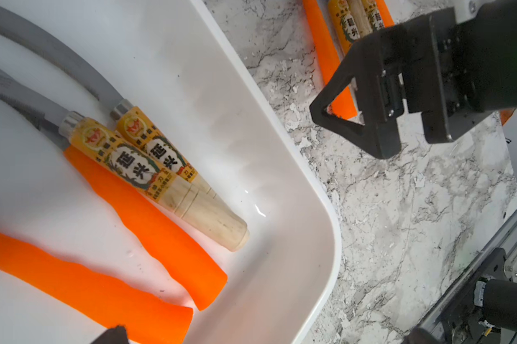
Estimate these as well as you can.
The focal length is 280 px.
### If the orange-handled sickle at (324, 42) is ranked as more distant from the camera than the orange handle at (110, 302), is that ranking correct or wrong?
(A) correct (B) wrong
(A) correct

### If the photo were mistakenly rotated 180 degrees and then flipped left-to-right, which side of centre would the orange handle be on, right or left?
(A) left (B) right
(A) left

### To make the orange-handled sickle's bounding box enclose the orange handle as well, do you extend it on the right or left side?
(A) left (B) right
(A) left

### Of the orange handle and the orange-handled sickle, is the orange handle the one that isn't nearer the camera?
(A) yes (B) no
(B) no

